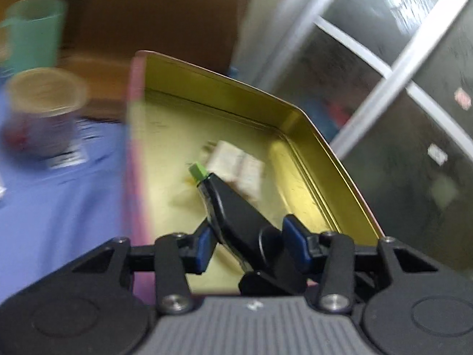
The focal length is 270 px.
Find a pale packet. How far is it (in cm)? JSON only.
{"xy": [237, 164], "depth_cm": 29.5}
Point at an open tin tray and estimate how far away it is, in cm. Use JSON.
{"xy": [306, 124], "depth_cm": 46.8}
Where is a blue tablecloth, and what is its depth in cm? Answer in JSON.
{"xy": [49, 200], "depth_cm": 17.6}
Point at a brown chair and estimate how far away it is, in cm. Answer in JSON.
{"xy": [161, 19], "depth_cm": 40.2}
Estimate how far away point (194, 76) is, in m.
0.369
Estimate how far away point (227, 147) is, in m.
0.299
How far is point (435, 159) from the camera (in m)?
0.427
